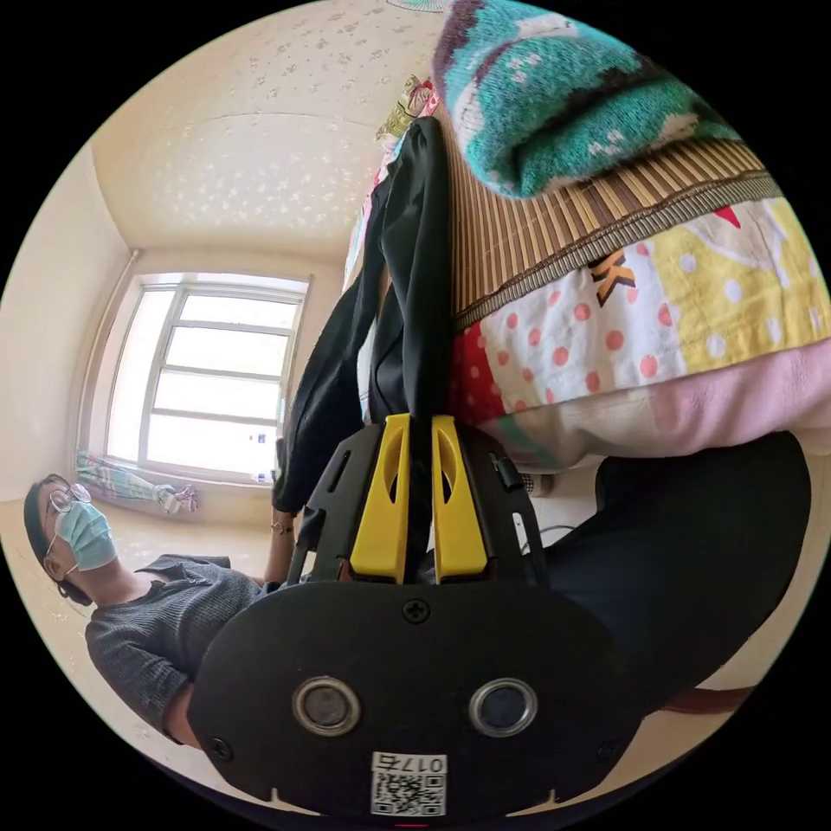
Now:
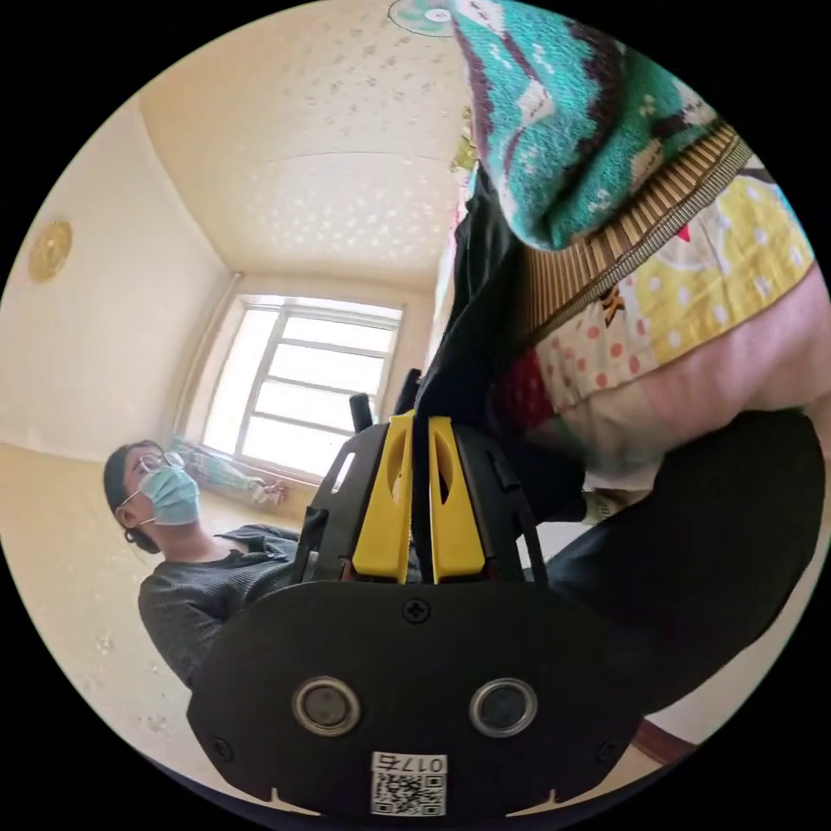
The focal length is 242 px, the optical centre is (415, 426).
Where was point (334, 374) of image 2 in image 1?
[236, 357]
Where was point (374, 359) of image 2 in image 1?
[277, 337]
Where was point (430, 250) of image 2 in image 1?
[343, 219]
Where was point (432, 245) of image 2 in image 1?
[346, 213]
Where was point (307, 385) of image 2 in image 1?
[207, 372]
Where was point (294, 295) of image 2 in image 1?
[194, 271]
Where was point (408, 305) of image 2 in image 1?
[314, 276]
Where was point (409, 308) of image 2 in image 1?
[316, 280]
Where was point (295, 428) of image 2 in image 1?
[198, 422]
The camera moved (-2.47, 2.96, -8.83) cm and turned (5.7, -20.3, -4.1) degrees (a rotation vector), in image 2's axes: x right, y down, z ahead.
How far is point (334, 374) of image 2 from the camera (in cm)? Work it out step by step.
In image 1: (236, 357)
Lens distortion: too large to triangulate
Depth by eye ≈ 265.3 cm
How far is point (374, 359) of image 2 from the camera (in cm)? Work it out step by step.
In image 1: (277, 337)
Lens distortion: too large to triangulate
Depth by eye ≈ 270.2 cm
